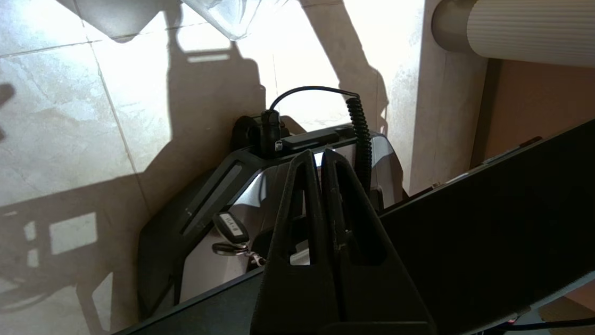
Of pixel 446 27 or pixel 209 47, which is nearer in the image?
pixel 209 47

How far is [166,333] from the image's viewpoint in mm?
236

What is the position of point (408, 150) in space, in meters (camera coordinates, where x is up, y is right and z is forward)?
(0.049, 0.341, 1.076)

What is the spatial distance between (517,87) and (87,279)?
130.1 centimetres

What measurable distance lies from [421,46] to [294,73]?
16.80 inches

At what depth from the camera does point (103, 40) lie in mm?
494

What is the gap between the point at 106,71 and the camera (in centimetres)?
50.8

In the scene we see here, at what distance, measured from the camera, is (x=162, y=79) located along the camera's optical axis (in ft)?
1.844

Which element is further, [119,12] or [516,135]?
[516,135]

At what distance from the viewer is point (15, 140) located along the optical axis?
1.525ft

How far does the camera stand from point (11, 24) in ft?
1.404

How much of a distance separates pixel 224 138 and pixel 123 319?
0.400m

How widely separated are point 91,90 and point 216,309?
41.1cm

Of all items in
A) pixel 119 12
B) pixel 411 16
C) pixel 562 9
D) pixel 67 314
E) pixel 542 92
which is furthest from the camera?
pixel 542 92

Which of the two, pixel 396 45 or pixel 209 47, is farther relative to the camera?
pixel 396 45

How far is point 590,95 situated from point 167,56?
1.131 m

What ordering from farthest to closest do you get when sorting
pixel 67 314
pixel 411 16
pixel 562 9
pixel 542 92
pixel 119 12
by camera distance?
1. pixel 542 92
2. pixel 411 16
3. pixel 562 9
4. pixel 67 314
5. pixel 119 12

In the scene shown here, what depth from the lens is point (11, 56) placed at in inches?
17.19

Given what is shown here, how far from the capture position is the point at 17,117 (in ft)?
1.506

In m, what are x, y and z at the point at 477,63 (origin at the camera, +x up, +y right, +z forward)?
(0.337, 0.583, 1.146)

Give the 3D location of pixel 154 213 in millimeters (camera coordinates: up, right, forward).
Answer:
(-85, -261, 623)

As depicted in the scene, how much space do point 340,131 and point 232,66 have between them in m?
0.243

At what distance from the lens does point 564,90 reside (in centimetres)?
105.1
